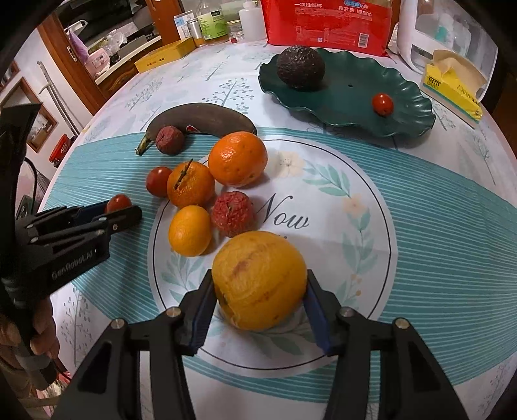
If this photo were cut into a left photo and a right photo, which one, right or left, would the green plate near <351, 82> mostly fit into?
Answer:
right
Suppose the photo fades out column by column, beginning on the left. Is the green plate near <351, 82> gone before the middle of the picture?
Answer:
no
